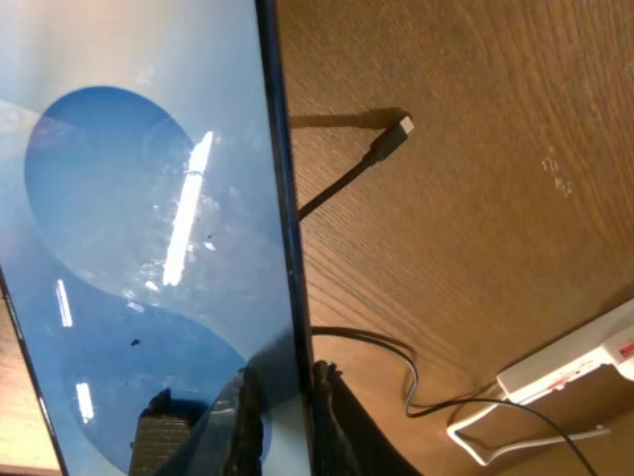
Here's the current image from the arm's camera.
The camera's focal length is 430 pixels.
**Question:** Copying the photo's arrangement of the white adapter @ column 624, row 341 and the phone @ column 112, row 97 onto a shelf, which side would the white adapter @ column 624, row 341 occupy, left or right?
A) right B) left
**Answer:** A

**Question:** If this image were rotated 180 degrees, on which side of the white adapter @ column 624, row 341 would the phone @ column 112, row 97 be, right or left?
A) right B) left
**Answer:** A

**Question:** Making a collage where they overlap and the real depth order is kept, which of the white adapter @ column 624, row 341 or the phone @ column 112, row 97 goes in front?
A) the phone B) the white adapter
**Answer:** A

